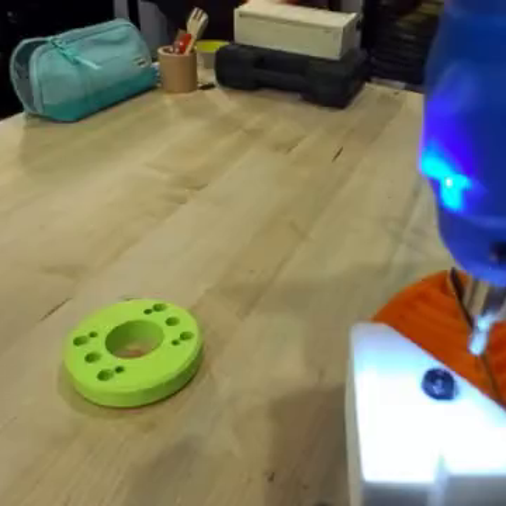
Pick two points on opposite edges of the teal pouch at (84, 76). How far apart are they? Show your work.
Physical size: about 11.4 cm
Opposite edges: (74, 30), (92, 113)
Apparent size = sqrt((92 - 74)^2 + (113 - 30)^2) = 85 px
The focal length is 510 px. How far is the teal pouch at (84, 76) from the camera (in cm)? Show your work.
Depth = focal length * physical size / apparent size = 510 * 11.4 / 85 = 68.4 cm
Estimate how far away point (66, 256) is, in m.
0.446
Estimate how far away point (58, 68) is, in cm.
64.7
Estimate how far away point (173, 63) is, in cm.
80.1
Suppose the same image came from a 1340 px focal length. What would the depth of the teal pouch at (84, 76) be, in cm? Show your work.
Depth = focal length * physical size / apparent size = 1340 * 11.4 / 85 = 179.7 cm
